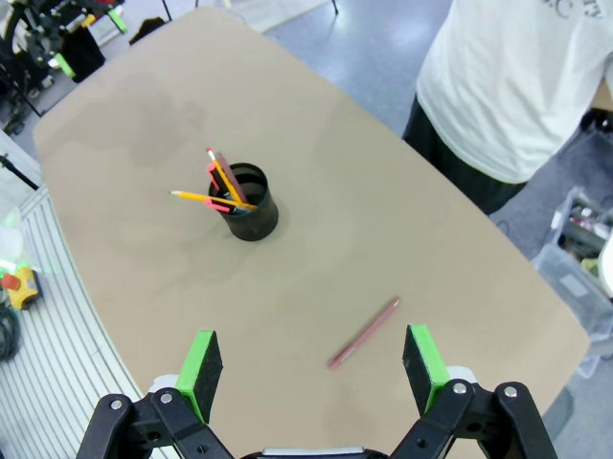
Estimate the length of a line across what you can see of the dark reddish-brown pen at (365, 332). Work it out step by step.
Actual span: about 13.9 cm
Opposite edges: (329, 368), (400, 299)
Apparent span = sqrt((400 - 329)^2 + (368 - 299)^2) = 99 px
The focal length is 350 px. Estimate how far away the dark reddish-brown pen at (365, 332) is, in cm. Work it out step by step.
Depth = focal length * actual span / apparent span = 350 * 13.9 / 99 = 49.1 cm
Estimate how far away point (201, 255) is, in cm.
53.3
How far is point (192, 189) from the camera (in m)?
0.576
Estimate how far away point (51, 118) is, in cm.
69.3
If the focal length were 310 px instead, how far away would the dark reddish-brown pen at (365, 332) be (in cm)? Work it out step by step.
Depth = focal length * actual span / apparent span = 310 * 13.9 / 99 = 43.5 cm
